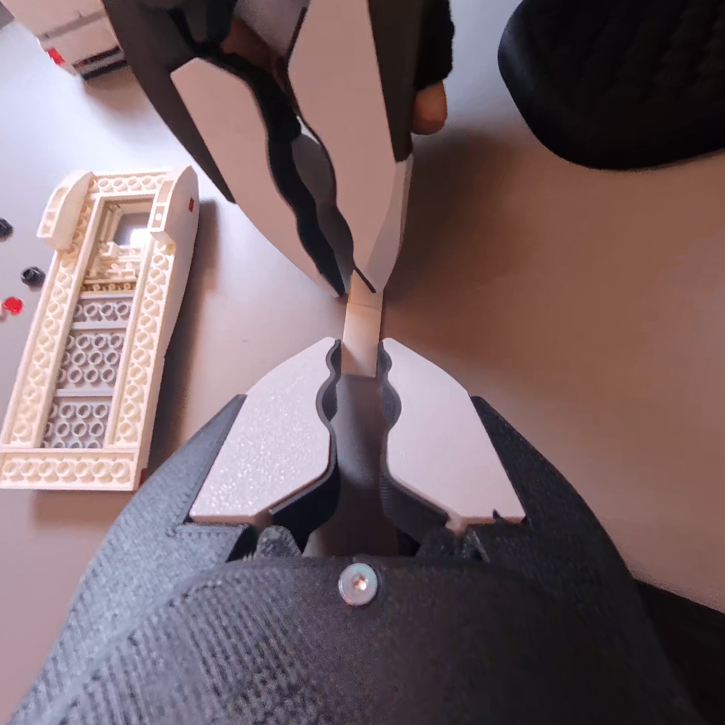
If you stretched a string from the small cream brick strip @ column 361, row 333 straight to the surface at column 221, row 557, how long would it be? Approximately 0.105 meters
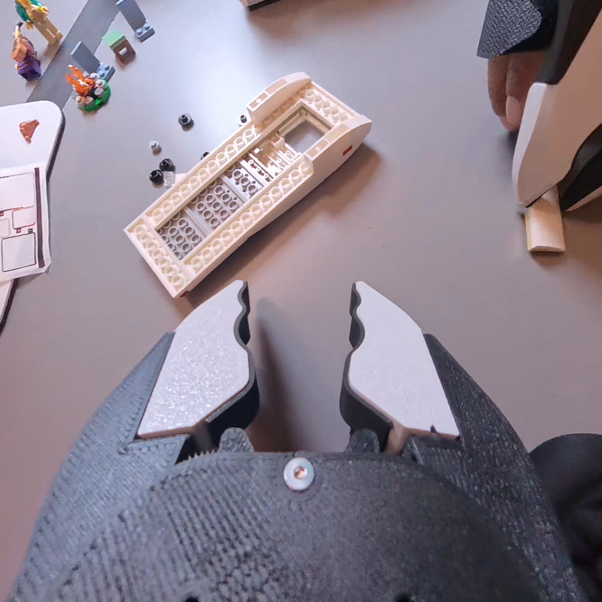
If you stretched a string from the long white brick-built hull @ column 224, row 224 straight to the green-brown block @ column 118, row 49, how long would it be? Approximately 0.216 meters
